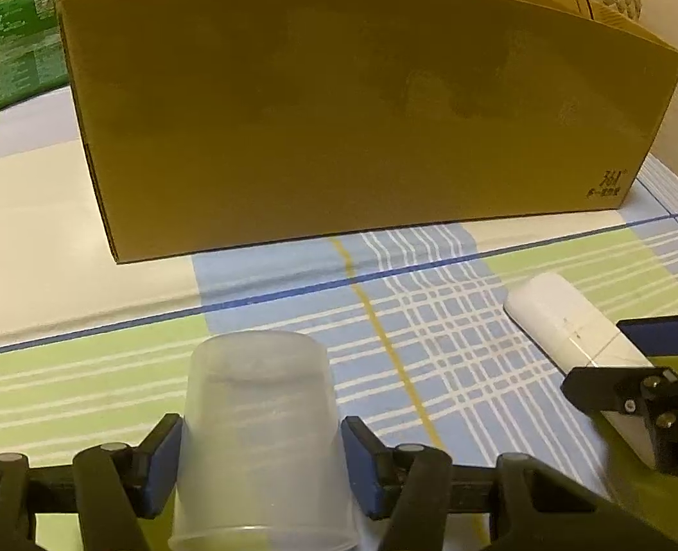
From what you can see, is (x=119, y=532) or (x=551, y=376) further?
(x=551, y=376)

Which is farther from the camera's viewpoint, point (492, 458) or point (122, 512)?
point (492, 458)

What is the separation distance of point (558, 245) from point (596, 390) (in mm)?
114

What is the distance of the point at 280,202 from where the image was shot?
0.697 feet

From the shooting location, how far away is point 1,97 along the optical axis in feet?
0.983

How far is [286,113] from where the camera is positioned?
0.589ft

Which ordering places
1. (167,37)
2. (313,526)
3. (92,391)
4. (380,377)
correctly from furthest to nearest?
1. (380,377)
2. (92,391)
3. (167,37)
4. (313,526)

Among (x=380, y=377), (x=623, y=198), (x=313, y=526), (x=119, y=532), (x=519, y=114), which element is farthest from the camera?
(x=623, y=198)

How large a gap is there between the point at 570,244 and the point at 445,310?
4.38 inches

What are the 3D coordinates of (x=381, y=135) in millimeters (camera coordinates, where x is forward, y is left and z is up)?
(201, -20, 61)

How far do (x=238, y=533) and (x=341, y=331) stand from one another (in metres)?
0.109

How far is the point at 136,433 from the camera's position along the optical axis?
153 millimetres

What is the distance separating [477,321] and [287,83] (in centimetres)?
13.2

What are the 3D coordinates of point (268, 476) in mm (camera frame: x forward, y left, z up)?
(113, 17, -51)

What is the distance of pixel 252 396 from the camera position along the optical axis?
133 millimetres

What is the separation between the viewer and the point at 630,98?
8.95 inches

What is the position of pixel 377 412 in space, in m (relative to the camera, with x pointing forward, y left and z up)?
(0.175, -0.015, -0.051)

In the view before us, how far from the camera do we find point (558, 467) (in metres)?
0.165

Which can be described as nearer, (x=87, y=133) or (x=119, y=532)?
(x=119, y=532)

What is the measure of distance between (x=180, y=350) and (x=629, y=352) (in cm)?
19.8

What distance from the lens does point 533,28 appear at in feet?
0.587

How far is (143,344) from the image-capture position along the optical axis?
180 millimetres

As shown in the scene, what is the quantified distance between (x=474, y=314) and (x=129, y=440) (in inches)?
6.21
